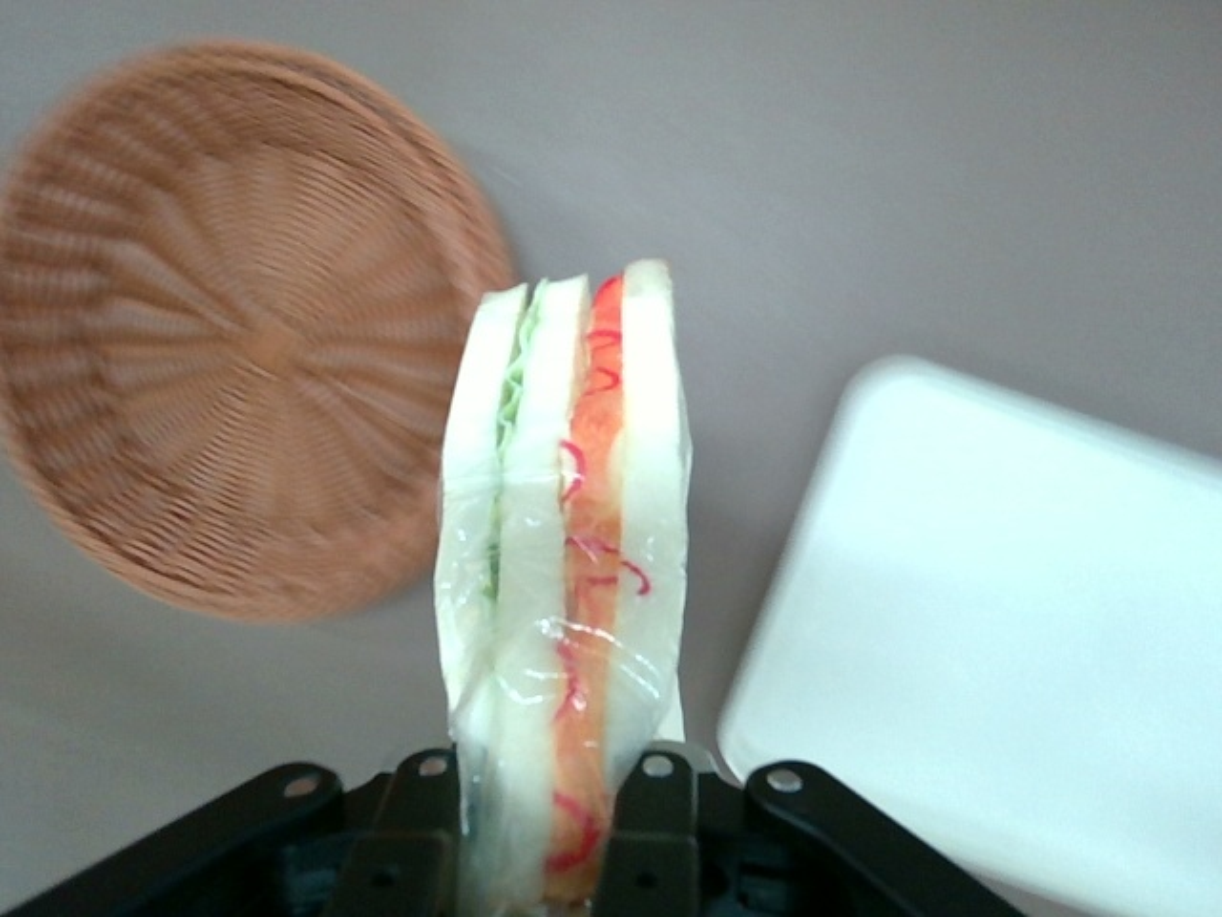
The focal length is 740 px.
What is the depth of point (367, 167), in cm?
39.5
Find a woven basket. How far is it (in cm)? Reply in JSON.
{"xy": [249, 256], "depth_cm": 41.1}
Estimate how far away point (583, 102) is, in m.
0.40
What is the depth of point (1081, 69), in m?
0.39
